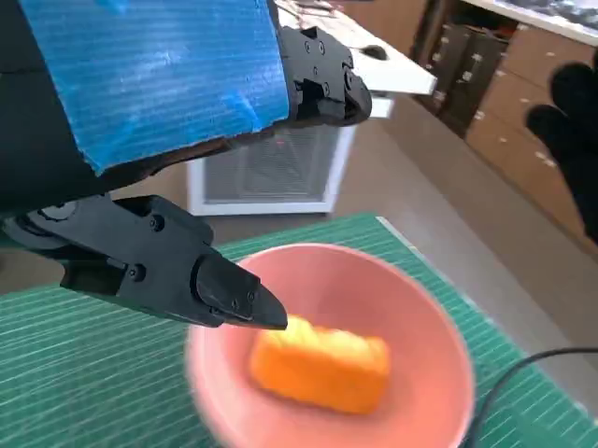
Query: How far back from the lens is the bread @ (x=322, y=364)?
Result: ~0.26 metres
Query: If you measured straight from the bread @ (x=322, y=364) to the surface at (x=410, y=35) with a ruler, what would you get?
Result: ~3.52 metres
Query: Please determine how far apart the surface at (x=556, y=16) and the surface at (x=495, y=37) are.
Result: ~0.38 metres
Query: Which one is less deep in the scene, the surface at (x=410, y=35) or the surface at (x=359, y=272)?
Result: the surface at (x=359, y=272)
Query: Can you tell how far the surface at (x=556, y=16) is from the camera?
Result: ~2.15 metres
Query: In this picture, how far from the camera is the surface at (x=434, y=218)?
Result: ~1.84 metres
